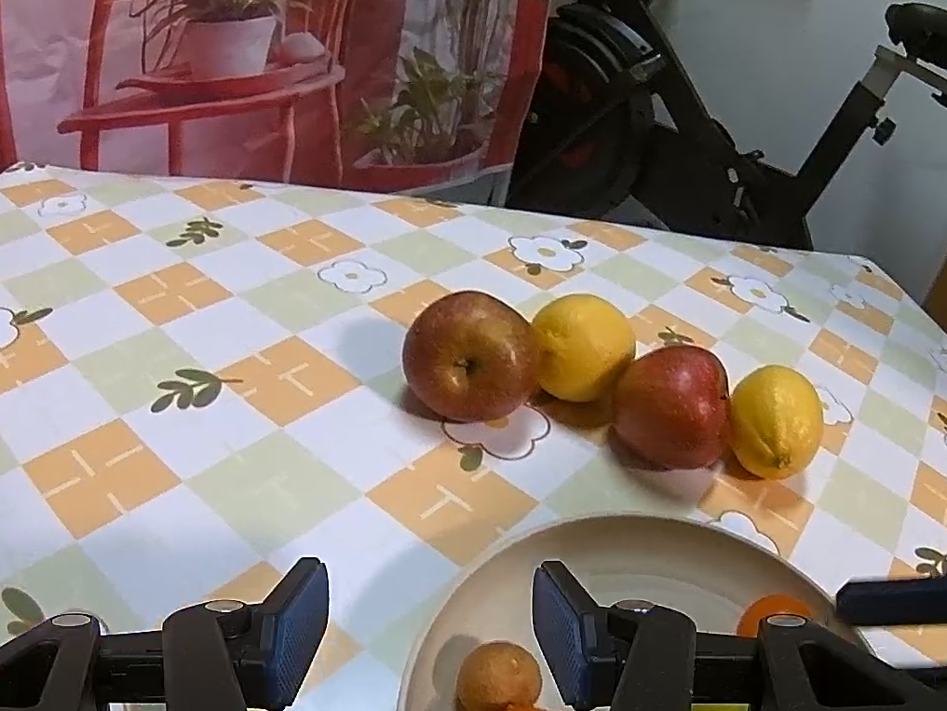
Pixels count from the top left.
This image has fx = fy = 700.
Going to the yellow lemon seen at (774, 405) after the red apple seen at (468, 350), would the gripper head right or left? right
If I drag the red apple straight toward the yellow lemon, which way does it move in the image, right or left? right
